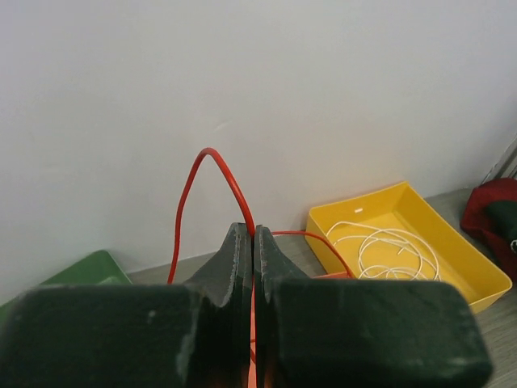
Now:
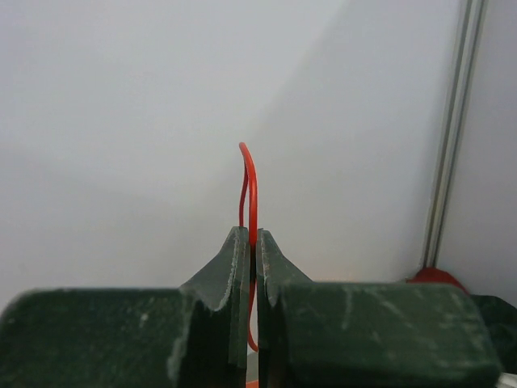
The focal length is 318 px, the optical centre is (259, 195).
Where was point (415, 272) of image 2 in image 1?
[480, 182]
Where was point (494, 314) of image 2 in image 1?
out of view
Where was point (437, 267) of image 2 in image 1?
[515, 178]
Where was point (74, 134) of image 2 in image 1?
out of view
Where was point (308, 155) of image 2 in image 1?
out of view
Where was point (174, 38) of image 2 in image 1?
out of view
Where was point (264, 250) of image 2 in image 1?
on the gripper
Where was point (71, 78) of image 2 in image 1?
out of view
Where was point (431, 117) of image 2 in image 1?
out of view
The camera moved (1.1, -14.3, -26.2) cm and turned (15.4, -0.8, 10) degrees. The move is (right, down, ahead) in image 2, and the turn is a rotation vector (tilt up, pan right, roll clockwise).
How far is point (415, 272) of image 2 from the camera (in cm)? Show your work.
Match in image 1: (480, 182)
Lens distortion: small
Without the rotation = (480, 182) rotated by (-15.4, 0.8, -10) degrees = (490, 229)
Parallax in x = 490 - 415 = 75 px
Pixels from centre = 490 - 259 = 231 px
Depth = (focal length * move right - pixels from centre * move ahead) / parallax = (318 * 1.1 - 231 * (-26.2)) / 75 = (349.8 - (-6052.2)) / 75 = 6402 / 75 = 85.4 cm
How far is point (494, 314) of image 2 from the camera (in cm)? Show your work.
Match in image 1: out of view, so can't triangulate
Depth by eye ≈ 56.2 cm
